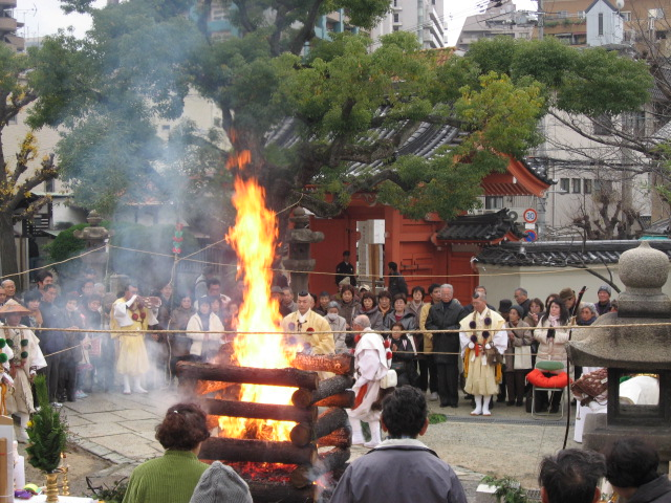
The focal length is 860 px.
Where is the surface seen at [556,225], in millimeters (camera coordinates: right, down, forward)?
(9381, -1092, 36406)

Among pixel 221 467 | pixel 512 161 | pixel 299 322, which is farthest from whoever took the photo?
pixel 512 161

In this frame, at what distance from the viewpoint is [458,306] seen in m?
13.3

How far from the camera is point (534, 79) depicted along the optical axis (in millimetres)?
14219

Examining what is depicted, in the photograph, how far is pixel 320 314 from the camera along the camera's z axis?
44.6 ft

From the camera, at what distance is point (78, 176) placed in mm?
13031

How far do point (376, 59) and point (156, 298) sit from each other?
521cm

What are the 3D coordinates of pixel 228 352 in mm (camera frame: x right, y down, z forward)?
(-1095, 1031, 8727)

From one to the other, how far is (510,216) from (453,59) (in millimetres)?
5198

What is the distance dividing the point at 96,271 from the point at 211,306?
14.1 feet

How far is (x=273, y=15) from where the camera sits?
15.5m

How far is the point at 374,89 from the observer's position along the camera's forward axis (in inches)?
505

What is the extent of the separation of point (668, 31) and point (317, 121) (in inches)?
258

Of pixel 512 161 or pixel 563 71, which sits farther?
pixel 512 161

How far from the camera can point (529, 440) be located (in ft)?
35.9

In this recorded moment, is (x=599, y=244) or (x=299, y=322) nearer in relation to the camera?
(x=299, y=322)

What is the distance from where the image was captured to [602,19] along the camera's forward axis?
3222cm

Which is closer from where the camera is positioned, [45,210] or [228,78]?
[228,78]

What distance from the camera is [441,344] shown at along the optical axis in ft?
43.3

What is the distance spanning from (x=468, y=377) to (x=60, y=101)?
7452 millimetres

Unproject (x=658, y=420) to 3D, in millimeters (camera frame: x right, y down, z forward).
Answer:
(2357, 1234, 6242)

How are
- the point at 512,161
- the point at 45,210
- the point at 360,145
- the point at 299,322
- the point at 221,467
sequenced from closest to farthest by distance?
the point at 221,467
the point at 299,322
the point at 360,145
the point at 512,161
the point at 45,210

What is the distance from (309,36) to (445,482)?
1158cm
